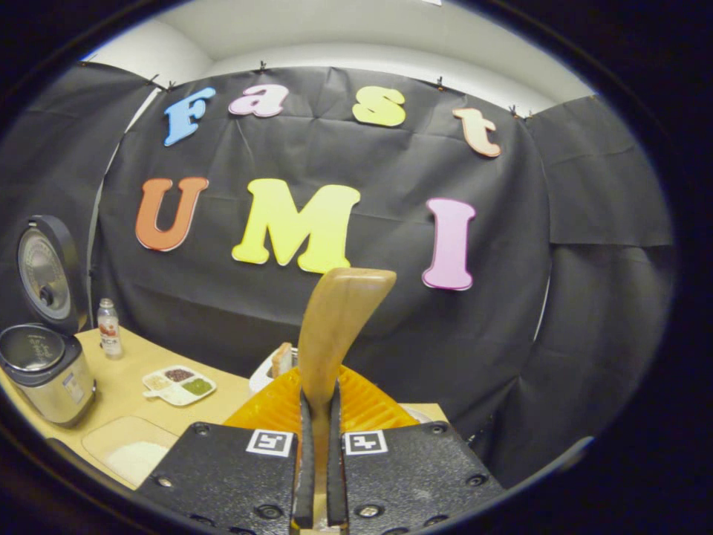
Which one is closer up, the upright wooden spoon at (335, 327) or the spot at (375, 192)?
The upright wooden spoon at (335, 327) is closer.
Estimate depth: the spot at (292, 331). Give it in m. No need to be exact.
0.66m or so.
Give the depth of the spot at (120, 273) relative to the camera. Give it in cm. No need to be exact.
Looks like 58cm.
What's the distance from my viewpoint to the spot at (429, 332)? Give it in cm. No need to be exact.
Its depth is about 70cm.
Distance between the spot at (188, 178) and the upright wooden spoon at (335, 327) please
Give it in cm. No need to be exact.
The distance is about 88cm.
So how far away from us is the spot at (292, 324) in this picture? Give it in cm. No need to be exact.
Somewhere near 66cm.
